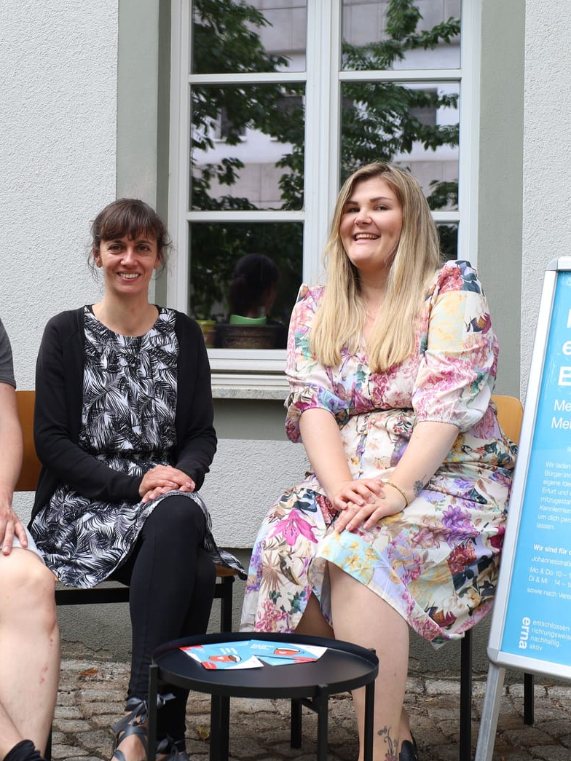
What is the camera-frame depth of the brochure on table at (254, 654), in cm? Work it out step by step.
Opposite edges: (193, 659), (324, 647)
True size across the view ≈ 26.0 cm
Apparent size = sqrt((324 - 193)^2 + (659 - 647)^2) = 132 px
Focal length ≈ 1090 px
Depth = focal length * true size / apparent size = 1090 * 26.0 / 132 = 214.7 cm
